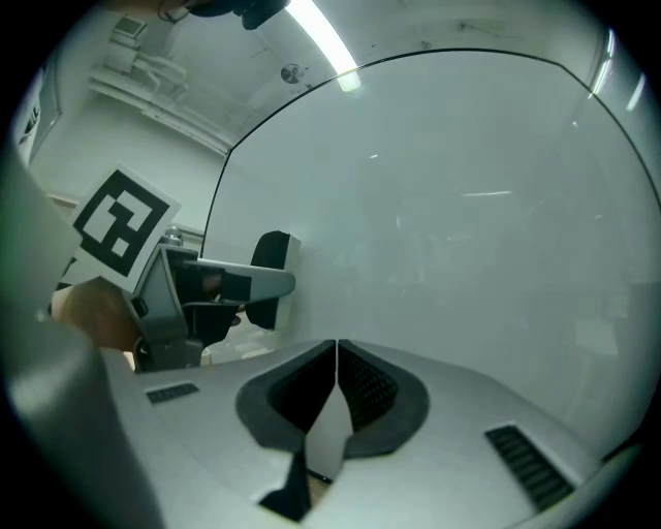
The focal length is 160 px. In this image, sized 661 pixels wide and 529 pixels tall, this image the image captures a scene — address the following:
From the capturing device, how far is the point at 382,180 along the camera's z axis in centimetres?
16.2

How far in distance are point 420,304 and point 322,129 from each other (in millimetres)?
309

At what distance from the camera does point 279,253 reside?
0.170 m

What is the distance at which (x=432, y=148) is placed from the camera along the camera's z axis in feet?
0.448

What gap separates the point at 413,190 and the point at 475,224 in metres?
0.069

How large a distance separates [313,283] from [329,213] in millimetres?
89

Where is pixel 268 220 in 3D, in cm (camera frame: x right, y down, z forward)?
(-11.1, -7.3, 25.1)

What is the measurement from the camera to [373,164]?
170mm

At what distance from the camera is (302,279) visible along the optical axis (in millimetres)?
195

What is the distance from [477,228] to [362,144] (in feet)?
0.582

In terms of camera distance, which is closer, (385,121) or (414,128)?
(414,128)

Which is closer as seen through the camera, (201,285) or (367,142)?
(201,285)

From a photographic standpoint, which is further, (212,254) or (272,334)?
(212,254)

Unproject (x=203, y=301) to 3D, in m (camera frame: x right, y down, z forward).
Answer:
(-0.095, 0.028, 0.094)

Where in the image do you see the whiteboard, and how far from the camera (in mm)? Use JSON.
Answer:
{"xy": [465, 207], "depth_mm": 117}

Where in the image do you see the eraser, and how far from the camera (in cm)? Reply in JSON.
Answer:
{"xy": [274, 254], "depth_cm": 17.2}

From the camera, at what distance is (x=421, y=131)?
14.4 cm

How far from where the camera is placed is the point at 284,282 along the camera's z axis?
0.500 feet

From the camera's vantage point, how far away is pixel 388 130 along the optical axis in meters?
0.166
